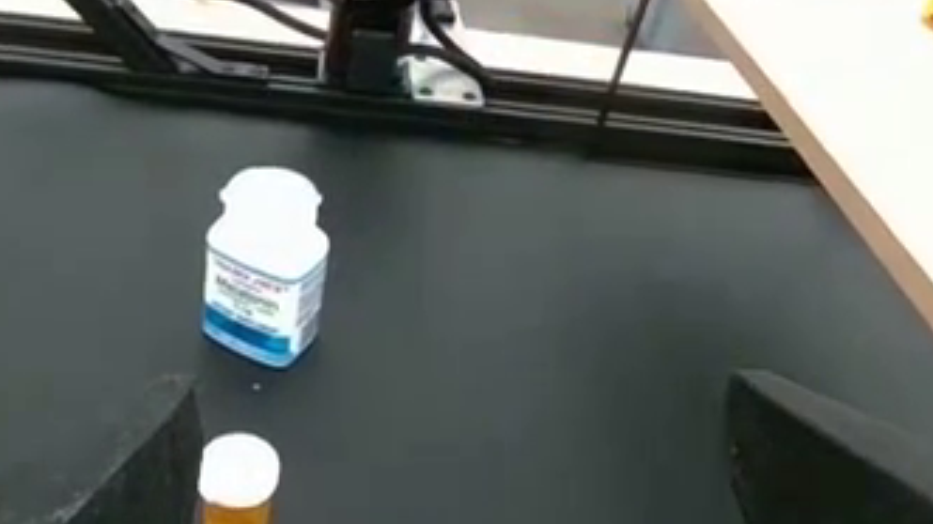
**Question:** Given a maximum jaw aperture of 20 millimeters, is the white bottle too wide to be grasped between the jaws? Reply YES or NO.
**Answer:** YES.

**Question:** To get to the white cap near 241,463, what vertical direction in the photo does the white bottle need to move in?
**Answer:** Down.

